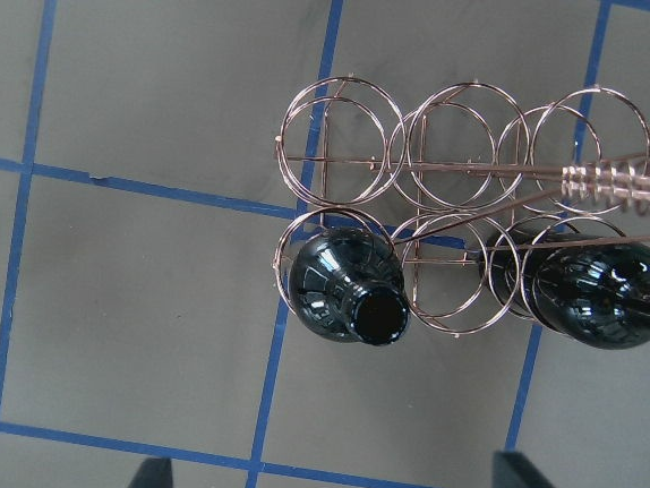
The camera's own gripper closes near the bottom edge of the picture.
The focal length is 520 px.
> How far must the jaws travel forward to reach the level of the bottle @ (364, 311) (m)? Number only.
0.067
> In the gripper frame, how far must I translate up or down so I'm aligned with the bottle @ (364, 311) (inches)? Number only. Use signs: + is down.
-1.4
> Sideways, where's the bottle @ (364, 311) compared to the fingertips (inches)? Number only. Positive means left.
-0.8
